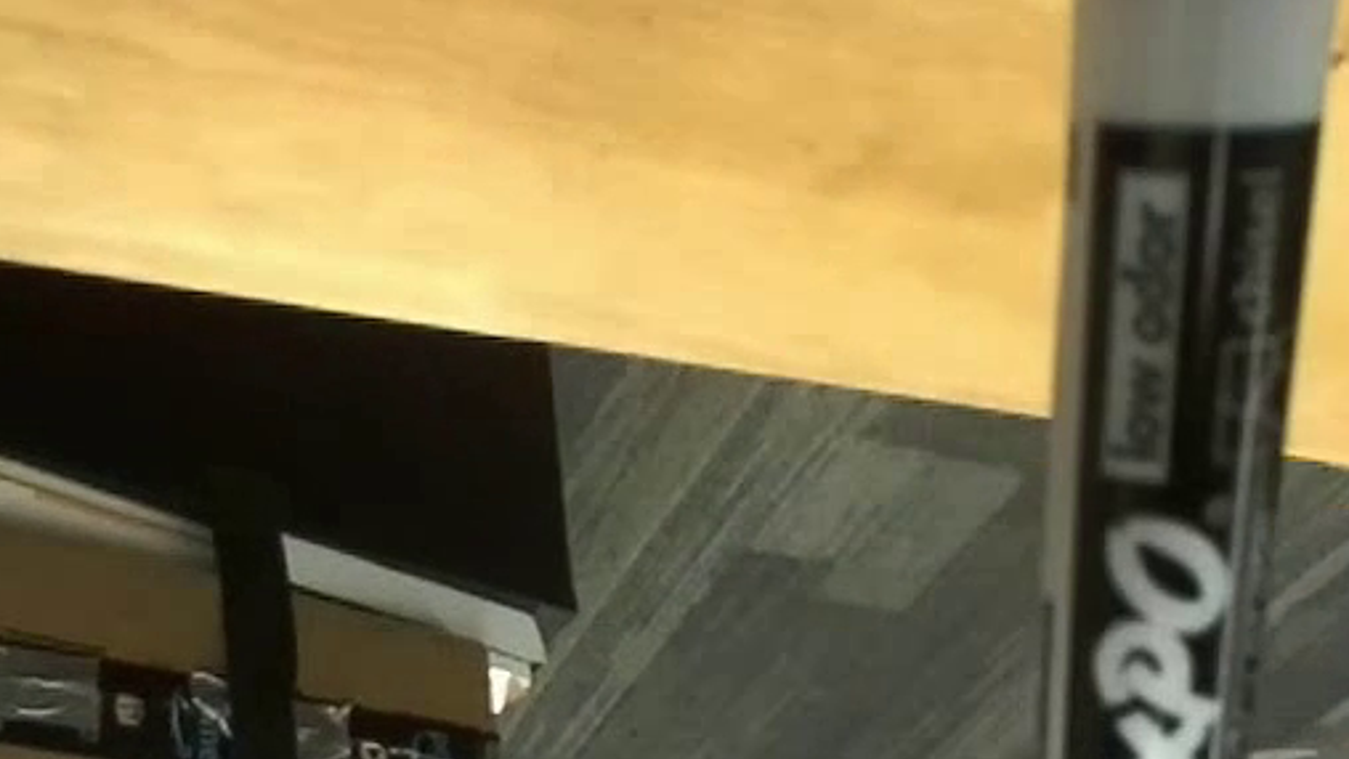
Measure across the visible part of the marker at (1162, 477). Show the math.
Physical size ≈ 1.6 cm
Edges: (1050, 472), (1275, 484)
Apparent size = √((1275 - 1050)² + (484 - 472)²) = 225 px
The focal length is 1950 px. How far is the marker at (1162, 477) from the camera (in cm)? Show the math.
Distance from the camera = focal length · physical size / apparent size = 1950 · 1.6 / 225 = 13.9 cm
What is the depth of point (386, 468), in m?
1.232
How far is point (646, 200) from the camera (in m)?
0.480
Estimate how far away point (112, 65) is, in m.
0.423
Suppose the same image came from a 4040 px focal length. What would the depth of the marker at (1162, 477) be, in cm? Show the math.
Distance from the camera = focal length · physical size / apparent size = 4040 · 1.6 / 225 = 28.7 cm
